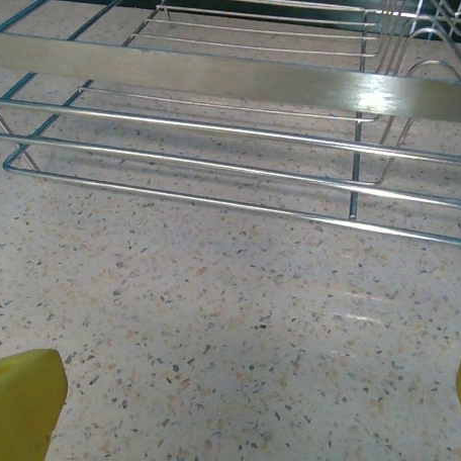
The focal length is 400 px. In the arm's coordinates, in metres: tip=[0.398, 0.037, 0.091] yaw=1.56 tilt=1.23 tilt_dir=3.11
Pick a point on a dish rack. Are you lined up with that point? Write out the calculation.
Dish rack: pixel (233, 77)
Going straight down, the gripper lands at: (252, 456)
Offset right in the image ≈ -0.010 m
Offset up in the image ≈ 0.105 m
Image right, in the arm's axes = (cos(yaw), sin(yaw)) = (cos(1.56), sin(1.56)) = (0.011, 1.000)
Image up, in the arm's axes = (-sin(yaw), cos(yaw)) = (-1.000, 0.011)
Move = offset right × image right + offset up × image up = -0.010 × (0.011, 1.000) + 0.105 × (-1.000, 0.011) = (-0.105, -0.009) m
Goal = tip + move = (0.398, 0.037) + (-0.105, -0.009) = (0.293, 0.028) m
Length of the move = √((-0.105)² + (-0.009)²) = 0.105 m
Lined up (within 0.02 m)? 0.105 ≥ 0.02, so no
